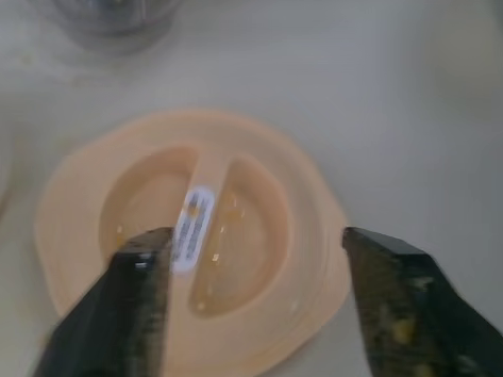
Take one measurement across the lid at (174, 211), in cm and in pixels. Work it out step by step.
Physical size ~ 12.1 cm
Edges: (129, 123), (258, 373)
Size in the image = sqrt((258 - 129)**2 + (373 - 123)**2) = 281 px
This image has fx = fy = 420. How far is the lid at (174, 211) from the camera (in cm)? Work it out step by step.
Distance from the camera = focal length * physical size / size in the image = 420 * 12.1 / 281 = 18.1 cm
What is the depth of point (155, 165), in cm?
18.7
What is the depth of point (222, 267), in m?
0.171
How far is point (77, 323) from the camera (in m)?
0.067
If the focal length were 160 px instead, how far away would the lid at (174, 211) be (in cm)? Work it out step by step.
Distance from the camera = focal length * physical size / size in the image = 160 * 12.1 / 281 = 6.9 cm
